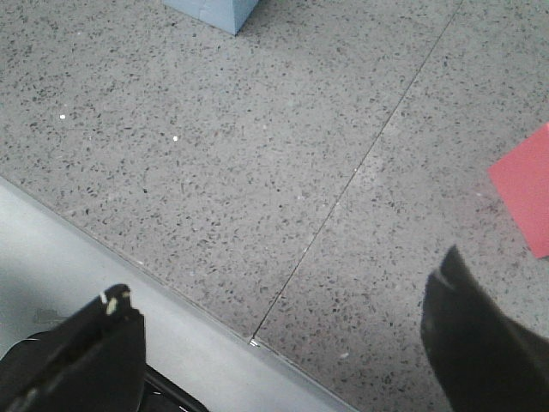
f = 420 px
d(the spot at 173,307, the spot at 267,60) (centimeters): 17.5
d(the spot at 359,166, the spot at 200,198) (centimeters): 10.3
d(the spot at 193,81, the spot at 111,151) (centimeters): 7.2
